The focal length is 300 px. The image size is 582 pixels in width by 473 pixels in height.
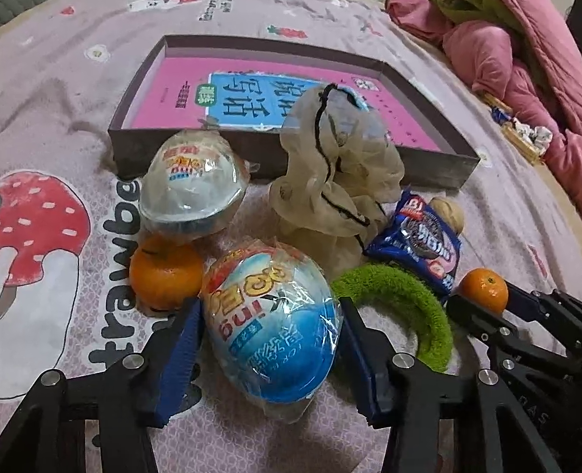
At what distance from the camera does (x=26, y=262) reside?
11.7 cm

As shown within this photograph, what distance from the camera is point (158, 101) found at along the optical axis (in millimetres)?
224

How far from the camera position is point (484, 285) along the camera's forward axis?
6.46 inches

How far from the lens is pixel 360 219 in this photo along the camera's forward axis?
0.492 feet

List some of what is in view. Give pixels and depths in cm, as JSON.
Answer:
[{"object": "mandarin", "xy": [166, 277], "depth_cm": 12.8}]

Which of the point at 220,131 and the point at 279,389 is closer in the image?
the point at 279,389

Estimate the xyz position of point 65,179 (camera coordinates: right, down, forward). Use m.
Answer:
(-0.146, -0.036, 0.150)

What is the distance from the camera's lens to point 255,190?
0.623ft

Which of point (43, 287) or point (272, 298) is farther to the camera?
point (43, 287)

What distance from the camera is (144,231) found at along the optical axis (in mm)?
153

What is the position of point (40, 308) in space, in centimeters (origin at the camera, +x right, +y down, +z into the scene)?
(-12.6, 3.9, 10.8)

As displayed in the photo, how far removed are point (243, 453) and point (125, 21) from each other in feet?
1.792

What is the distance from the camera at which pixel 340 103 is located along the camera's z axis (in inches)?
5.77

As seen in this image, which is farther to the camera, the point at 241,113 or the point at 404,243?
the point at 241,113

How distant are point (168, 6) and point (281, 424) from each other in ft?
2.070

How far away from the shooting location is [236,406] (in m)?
0.116

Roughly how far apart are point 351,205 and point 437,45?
0.980m
